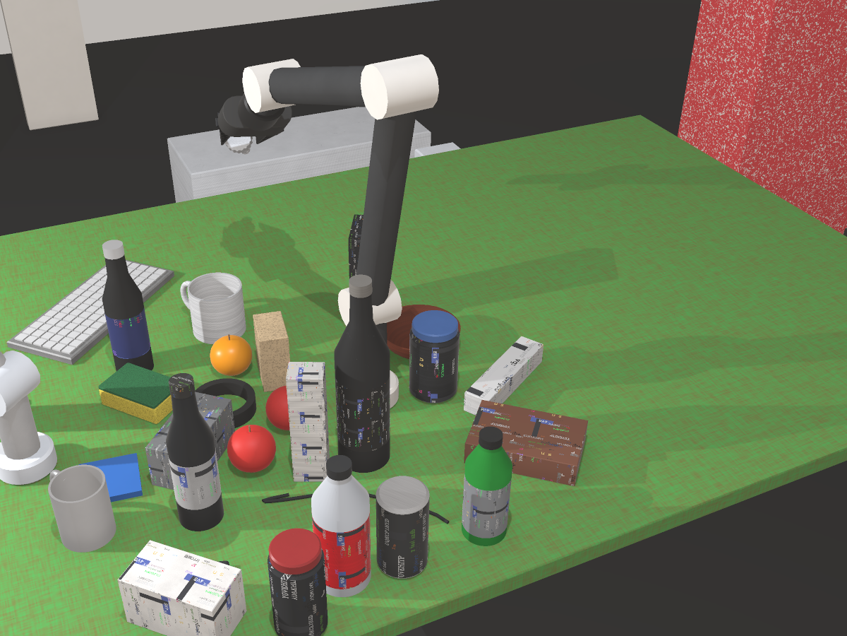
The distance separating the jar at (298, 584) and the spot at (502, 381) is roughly 0.54 m.
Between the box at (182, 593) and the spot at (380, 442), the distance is 0.37 m.
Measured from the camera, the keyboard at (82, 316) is 1.69 m away.
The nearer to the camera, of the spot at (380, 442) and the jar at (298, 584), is the jar at (298, 584).
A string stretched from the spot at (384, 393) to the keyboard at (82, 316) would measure 0.65 m.
